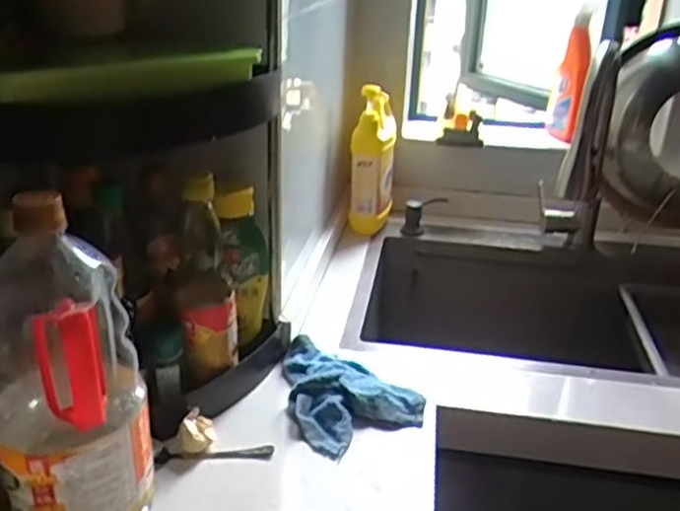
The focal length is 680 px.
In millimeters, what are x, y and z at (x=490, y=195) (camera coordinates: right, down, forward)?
(268, -106, 1221)

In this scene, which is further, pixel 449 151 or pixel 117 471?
pixel 449 151

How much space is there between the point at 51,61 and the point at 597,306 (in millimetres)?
937

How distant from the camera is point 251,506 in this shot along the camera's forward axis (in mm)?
617

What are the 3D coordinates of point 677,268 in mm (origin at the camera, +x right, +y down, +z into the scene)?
(559, 22, 1134)

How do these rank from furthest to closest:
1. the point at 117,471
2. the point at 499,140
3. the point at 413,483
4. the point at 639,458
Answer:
the point at 499,140 → the point at 639,458 → the point at 413,483 → the point at 117,471

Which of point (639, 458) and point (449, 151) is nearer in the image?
point (639, 458)

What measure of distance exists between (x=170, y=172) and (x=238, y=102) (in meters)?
0.10

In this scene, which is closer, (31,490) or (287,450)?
(31,490)

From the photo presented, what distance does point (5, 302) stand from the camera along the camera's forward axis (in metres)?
0.49

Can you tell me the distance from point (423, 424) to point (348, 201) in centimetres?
51.2

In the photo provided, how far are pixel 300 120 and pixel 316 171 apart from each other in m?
0.09

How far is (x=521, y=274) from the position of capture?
1191 mm

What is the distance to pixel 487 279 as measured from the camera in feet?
3.94

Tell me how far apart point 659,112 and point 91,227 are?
0.84 meters

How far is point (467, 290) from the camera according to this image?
1.22 metres

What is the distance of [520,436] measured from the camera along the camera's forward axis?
757 mm

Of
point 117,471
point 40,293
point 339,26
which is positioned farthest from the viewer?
point 339,26

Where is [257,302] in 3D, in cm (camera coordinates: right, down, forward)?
(-9.4, 5.3, 77.9)

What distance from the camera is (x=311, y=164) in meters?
1.11

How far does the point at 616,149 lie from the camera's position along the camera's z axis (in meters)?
1.25

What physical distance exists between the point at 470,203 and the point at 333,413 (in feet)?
2.04

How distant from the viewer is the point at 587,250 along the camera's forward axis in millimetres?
1140
